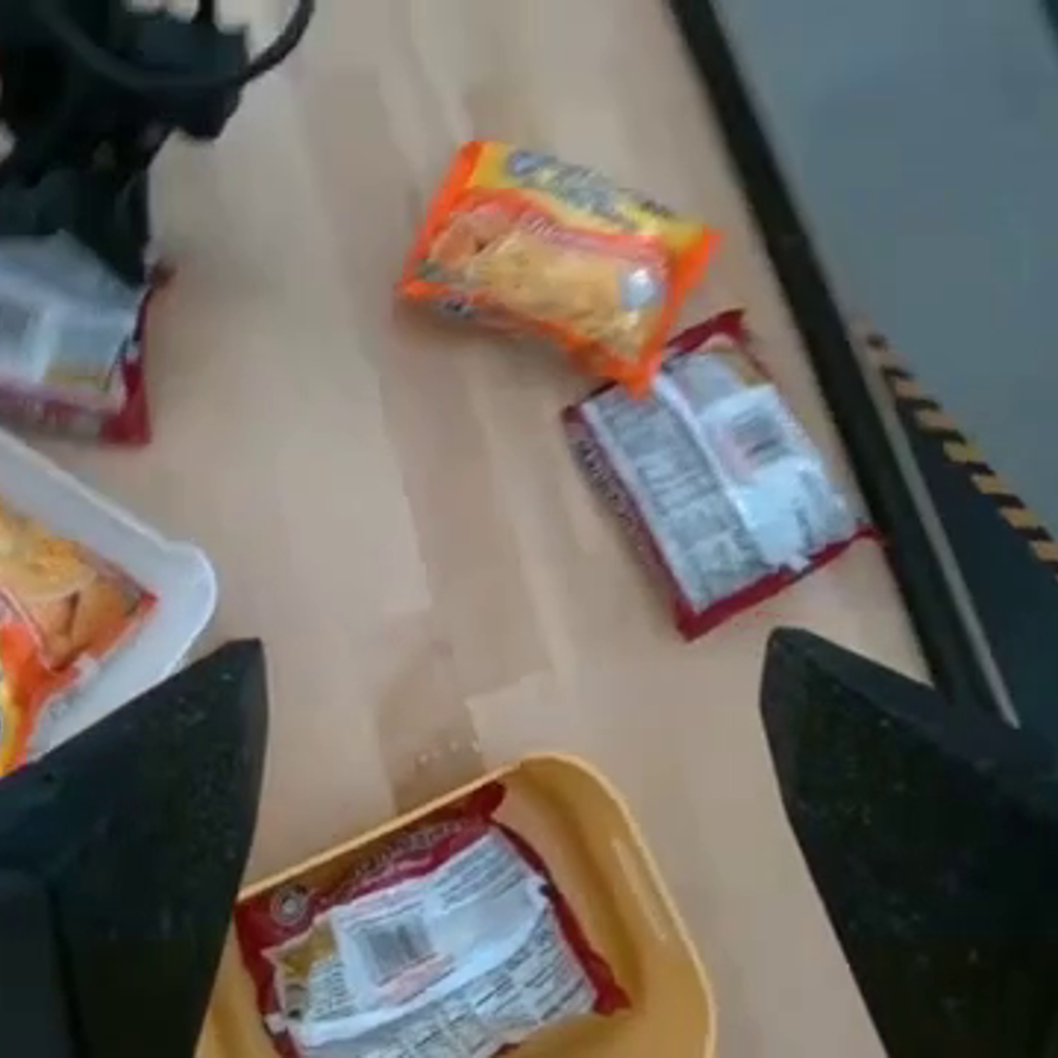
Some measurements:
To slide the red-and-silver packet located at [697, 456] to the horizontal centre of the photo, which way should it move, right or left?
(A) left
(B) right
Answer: (A)
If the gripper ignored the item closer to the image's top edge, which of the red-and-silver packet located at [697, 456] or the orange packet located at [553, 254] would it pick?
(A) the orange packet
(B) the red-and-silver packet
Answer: (B)
